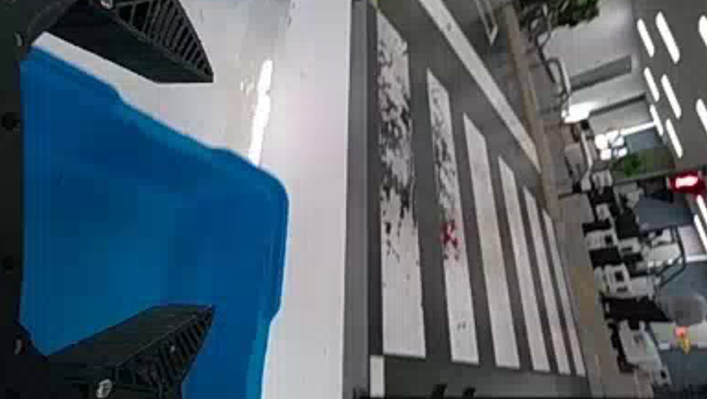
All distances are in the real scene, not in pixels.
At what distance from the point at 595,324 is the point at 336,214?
703.4 cm

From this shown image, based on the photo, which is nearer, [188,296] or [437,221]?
[188,296]

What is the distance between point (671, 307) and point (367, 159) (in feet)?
23.900

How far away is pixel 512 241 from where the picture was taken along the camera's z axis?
4.020 metres

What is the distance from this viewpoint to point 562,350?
450.0 centimetres

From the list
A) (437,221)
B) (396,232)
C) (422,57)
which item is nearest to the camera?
(396,232)

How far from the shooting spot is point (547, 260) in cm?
513.3

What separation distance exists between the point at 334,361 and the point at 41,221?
0.328 m

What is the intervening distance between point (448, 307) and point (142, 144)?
2.401m

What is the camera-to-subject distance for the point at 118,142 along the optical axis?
29.3cm

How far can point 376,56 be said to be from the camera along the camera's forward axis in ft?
8.496

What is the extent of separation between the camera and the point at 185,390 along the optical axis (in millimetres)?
320

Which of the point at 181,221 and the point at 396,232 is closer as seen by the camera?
the point at 181,221

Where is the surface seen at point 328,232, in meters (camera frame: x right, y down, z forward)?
(-0.033, 0.044, 0.529)

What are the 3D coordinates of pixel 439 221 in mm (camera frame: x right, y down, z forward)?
(578, 148, 2696)

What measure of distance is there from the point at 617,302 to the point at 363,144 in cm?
755.0

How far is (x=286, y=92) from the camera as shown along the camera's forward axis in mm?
532

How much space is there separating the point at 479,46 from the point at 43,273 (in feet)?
18.397

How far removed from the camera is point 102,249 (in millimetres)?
302

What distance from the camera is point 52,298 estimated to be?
0.270 meters

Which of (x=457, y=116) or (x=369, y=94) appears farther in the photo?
(x=457, y=116)

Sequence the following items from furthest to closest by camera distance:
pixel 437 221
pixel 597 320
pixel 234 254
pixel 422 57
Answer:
pixel 597 320, pixel 422 57, pixel 437 221, pixel 234 254

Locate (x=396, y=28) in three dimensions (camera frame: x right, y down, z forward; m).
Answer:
(0.330, -1.308, 3.012)
